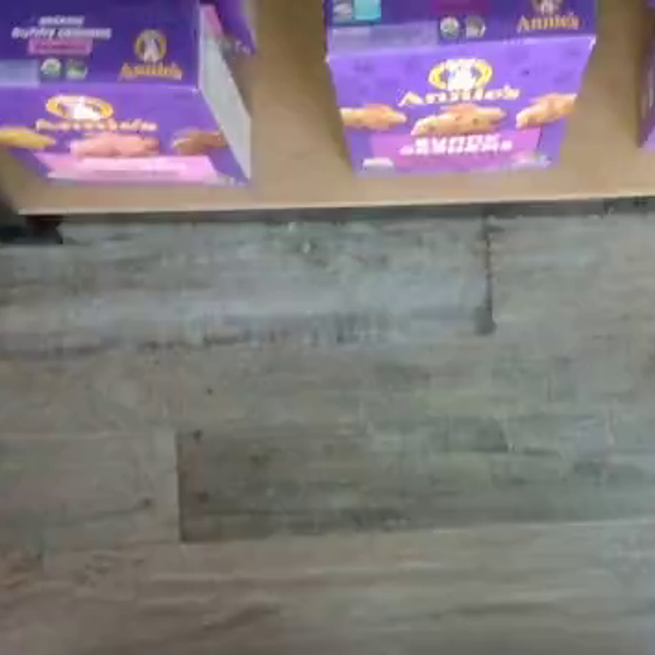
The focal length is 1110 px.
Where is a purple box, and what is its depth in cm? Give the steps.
Location: (450, 84)
Edges: (335, 86), (580, 86)
Apparent span = 580 − 335 = 245 px
Physical span ≈ 13.7 cm
Depth = focal length × physical span ÷ apparent span = 1110 × 13.7 ÷ 245 = 62.1 cm
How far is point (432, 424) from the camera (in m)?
0.831
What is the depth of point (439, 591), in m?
0.823
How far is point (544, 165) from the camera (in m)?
0.764
